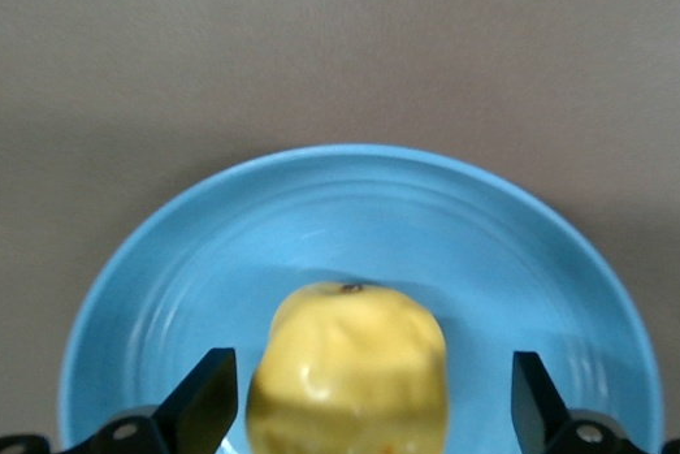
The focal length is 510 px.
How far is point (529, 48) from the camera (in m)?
0.17
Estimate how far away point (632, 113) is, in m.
0.17
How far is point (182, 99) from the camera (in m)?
0.17
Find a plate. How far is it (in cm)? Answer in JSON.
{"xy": [382, 215], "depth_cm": 17.3}
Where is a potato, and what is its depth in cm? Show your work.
Pixel: (350, 390)
Edge pixels: (251, 387), (446, 387)
Size in pixels = 446 - 251 = 195 px
Real size ≈ 5.7 cm
Distance = focal length * real size / size in pixels = 510 * 5.7 / 195 = 14.9 cm
